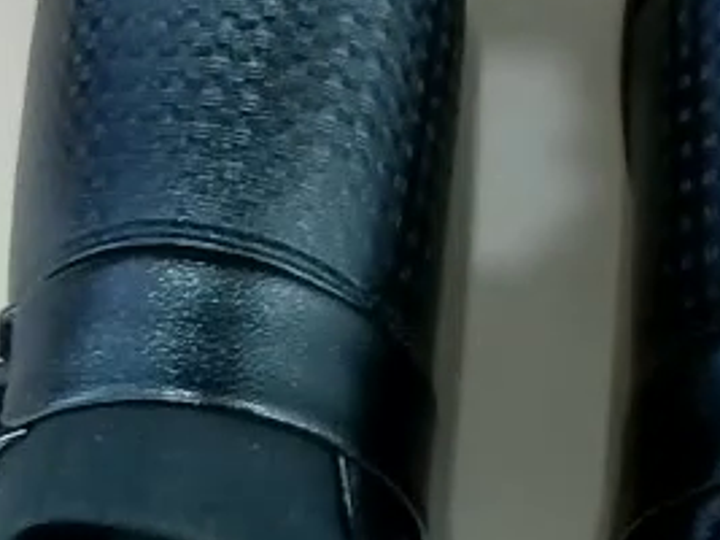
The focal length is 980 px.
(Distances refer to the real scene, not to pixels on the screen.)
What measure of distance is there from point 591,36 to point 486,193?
1.58 inches

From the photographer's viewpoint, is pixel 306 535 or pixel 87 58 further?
pixel 87 58

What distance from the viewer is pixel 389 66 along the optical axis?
15.3 centimetres

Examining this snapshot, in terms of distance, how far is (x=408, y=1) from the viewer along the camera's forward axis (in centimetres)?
15.8

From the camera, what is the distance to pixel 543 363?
210 mm

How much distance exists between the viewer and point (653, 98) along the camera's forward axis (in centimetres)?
16.8

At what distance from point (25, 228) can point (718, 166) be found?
0.364 feet

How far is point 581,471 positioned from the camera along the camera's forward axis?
213 mm

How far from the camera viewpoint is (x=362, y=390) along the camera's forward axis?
5.32 inches

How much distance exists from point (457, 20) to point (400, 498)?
85mm

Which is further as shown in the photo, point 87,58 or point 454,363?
point 454,363

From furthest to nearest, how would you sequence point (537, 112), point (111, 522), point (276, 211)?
1. point (537, 112)
2. point (276, 211)
3. point (111, 522)

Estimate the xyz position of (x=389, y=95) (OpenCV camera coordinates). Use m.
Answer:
(0.005, -0.027, 0.152)

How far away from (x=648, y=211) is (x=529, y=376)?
58 millimetres

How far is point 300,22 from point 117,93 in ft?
0.099

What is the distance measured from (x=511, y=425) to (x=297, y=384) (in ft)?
0.314

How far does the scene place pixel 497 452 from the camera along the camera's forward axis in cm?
21.4

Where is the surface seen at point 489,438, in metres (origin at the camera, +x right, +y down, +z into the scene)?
(0.029, 0.037, 0.214)

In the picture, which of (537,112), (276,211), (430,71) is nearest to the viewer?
(276,211)

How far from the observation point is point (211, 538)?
11.7 cm

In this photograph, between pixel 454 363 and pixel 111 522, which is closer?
pixel 111 522

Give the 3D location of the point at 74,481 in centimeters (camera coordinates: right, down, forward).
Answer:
(-3.7, 2.7, 12.1)

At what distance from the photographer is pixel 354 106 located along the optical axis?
0.148m
